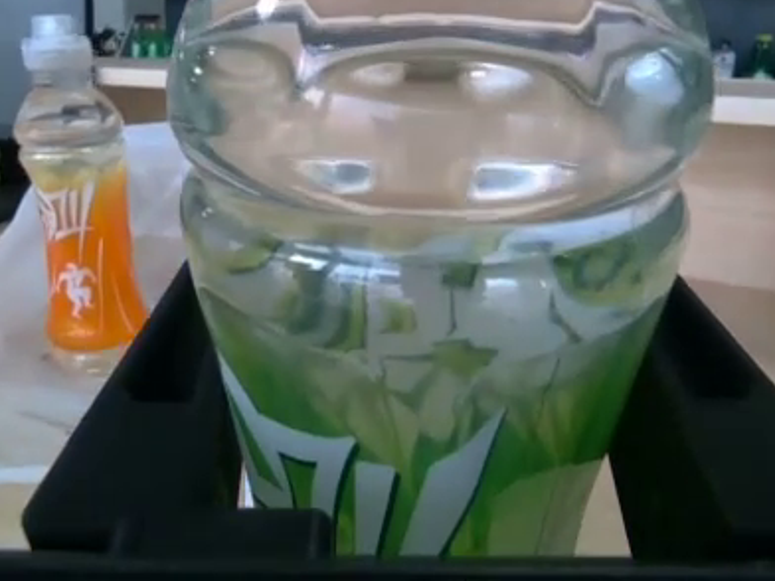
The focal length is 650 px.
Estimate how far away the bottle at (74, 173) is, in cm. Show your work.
Actual size ≈ 23.5 cm
Edge pixels: (53, 16), (101, 375)
Size in pixels = √((101 − 53)² + (375 − 16)²) = 362 px
Distance from the camera = focal length × actual size ÷ size in pixels = 650 × 23.5 ÷ 362 = 42.2 cm
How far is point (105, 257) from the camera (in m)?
0.432
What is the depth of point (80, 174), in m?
0.408
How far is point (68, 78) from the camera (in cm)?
40.4
